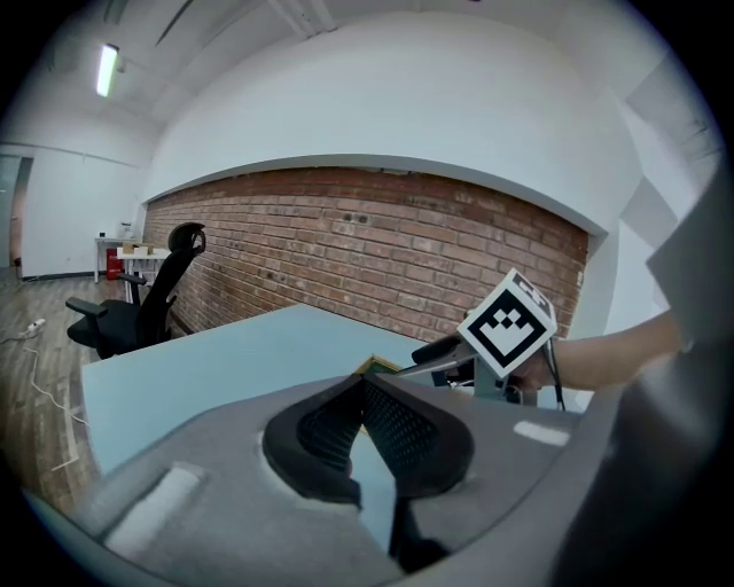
**Question:** camera to the holder at [376, 367] distance pls
Roughly is fine. Say it as you would aloud.
**Answer:** three hundred twenty-four millimetres

**Question:** What's the depth to point [458, 383]? Roughly is fine. Say it as you would aloud.
**Answer:** one hundred sixty-five millimetres

**Question:** From the camera's point of view, which is nearer: point [397, 315] or point [451, 394]?
**Answer:** point [451, 394]

**Question:** Judge whether point [264, 166] lies more than 320 millimetres away from the camera. (Y/N)
**Answer:** Y

**Question:** Ranking point [485, 221] and point [256, 343] by distance from the camera, which comes out farther?
**Answer:** point [485, 221]

**Question:** How far is point [451, 394] located from point [485, 221]? Roughly is fine. Say it as you would aloud.
**Answer:** seven hundred fifty-five millimetres

**Question:** what is distance of point [405, 266] to the camera
Roughly is fine. Say it as you would aloud.
**Answer:** six hundred ninety-four millimetres

